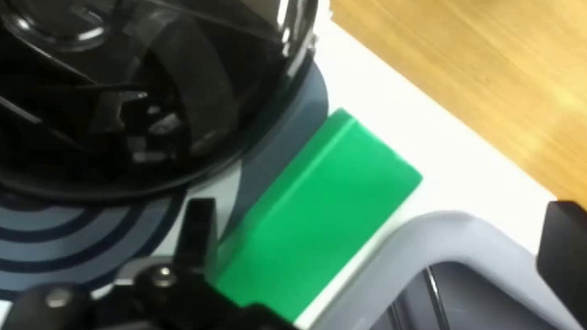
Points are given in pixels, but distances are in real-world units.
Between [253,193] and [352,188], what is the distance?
30 mm

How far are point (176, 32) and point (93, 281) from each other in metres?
0.080

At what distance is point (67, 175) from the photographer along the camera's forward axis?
153 millimetres

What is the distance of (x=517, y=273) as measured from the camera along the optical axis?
195 mm

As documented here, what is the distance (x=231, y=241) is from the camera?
0.169 m

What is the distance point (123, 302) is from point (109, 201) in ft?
0.165

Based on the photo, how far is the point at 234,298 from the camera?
16.5 cm

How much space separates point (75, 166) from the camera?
0.153 meters

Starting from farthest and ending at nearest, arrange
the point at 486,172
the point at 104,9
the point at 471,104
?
the point at 471,104, the point at 486,172, the point at 104,9

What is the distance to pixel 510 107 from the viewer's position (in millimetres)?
756

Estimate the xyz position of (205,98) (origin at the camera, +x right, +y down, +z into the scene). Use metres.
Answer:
(-0.023, -0.017, 0.154)

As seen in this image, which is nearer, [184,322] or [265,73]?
[184,322]

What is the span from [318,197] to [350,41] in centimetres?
4.4

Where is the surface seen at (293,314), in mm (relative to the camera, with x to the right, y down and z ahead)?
(0, 42, 170)

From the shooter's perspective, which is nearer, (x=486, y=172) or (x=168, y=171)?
(x=168, y=171)

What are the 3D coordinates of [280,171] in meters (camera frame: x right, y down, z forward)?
(-0.004, 0.002, 0.172)

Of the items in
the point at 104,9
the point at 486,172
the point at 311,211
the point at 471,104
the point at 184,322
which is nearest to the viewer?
the point at 184,322

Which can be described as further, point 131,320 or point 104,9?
point 104,9

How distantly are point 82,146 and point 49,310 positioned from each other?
0.194ft

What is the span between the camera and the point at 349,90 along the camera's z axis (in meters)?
0.168

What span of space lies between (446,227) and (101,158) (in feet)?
0.342

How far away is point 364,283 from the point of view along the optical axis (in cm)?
18.8

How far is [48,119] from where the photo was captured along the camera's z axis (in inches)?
5.82
